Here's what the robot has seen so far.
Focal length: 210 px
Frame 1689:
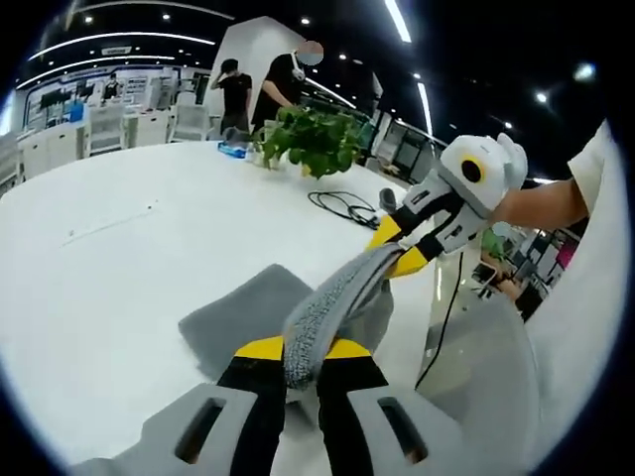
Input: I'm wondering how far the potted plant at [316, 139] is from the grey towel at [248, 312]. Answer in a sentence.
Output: I'd say 57.9cm.
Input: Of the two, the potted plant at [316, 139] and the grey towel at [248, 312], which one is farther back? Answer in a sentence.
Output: The potted plant sits farther back.
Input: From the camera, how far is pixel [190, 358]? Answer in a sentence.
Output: It's about 17.6cm away.
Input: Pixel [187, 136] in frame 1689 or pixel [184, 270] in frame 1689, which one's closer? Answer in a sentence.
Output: That would be pixel [184, 270] in frame 1689.
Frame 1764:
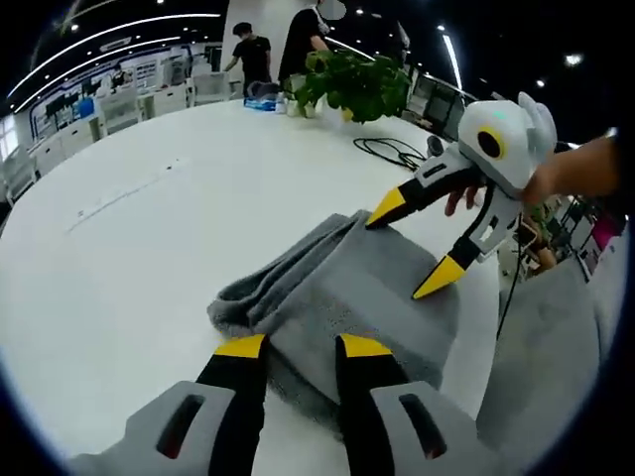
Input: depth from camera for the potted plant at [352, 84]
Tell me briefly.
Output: Roughly 47.2cm from the viewpoint.
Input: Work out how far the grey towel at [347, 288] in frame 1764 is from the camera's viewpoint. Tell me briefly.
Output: 15.3cm from the camera.
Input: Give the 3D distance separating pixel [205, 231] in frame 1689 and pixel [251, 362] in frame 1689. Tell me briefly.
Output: About 34.5cm.
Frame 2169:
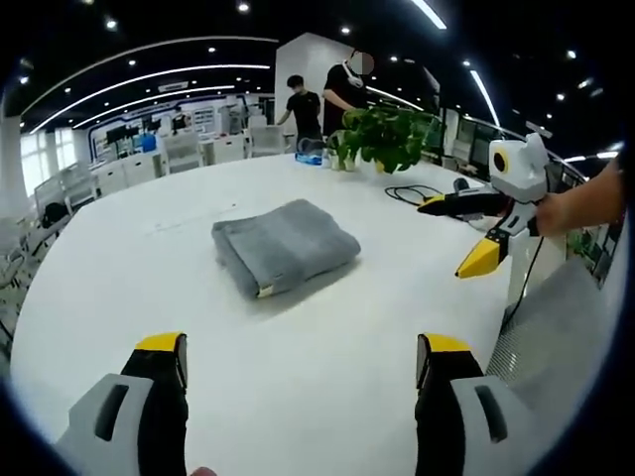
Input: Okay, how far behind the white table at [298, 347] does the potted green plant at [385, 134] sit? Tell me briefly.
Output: Something like 42.0cm.
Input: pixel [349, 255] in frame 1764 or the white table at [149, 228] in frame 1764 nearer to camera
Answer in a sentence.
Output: Pixel [349, 255] in frame 1764 sits closer.
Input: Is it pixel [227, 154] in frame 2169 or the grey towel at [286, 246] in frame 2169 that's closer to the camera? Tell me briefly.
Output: Should be the grey towel at [286, 246] in frame 2169.
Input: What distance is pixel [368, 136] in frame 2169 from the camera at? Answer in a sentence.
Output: It's roughly 64.5cm from the lens.
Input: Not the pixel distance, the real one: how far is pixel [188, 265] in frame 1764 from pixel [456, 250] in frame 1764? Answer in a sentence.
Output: I'd say 25.2cm.
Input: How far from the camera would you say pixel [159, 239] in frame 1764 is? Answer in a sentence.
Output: I'd estimate 20.0cm.
